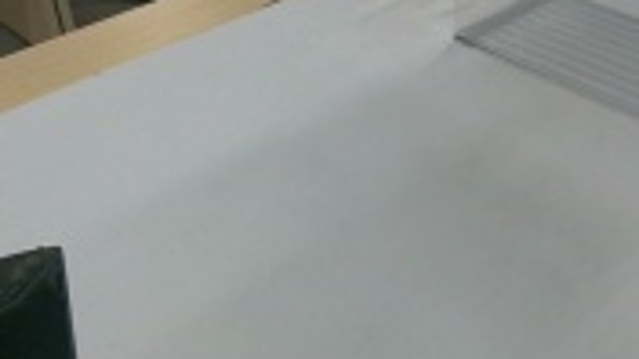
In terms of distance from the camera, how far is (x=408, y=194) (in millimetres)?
341

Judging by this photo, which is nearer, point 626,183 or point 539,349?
point 539,349

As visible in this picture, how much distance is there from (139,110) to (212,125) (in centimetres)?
4.1

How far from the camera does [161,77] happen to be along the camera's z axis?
1.404 feet

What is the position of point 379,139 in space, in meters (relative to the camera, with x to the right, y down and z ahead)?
(0.029, -0.019, 0.375)

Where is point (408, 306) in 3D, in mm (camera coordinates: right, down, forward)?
(33, 47, 288)

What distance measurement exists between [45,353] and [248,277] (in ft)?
0.709

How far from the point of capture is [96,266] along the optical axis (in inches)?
12.31

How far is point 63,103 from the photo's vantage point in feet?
1.348

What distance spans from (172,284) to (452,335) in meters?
0.108

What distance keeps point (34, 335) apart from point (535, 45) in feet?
1.265

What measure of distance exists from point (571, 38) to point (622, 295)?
0.620ft

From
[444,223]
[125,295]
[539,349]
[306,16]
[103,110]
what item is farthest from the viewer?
[306,16]

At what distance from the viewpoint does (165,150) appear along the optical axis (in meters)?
0.375

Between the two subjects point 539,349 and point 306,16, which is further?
point 306,16

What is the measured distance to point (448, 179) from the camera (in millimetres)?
347

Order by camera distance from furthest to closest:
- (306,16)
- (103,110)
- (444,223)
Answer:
(306,16)
(103,110)
(444,223)

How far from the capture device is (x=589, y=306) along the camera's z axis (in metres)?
0.284

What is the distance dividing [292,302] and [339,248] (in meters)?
0.035

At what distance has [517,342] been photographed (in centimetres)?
27.2

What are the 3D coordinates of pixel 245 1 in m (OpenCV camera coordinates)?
(-0.049, -0.118, 0.534)

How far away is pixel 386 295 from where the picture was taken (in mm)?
293

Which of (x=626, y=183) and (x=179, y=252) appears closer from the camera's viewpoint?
(x=179, y=252)
